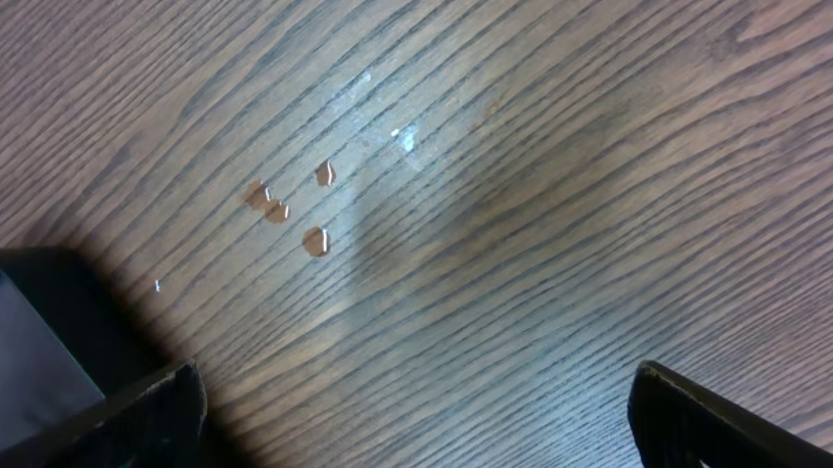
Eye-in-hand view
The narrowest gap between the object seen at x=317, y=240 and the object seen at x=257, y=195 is 23 mm.
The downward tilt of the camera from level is 79°.
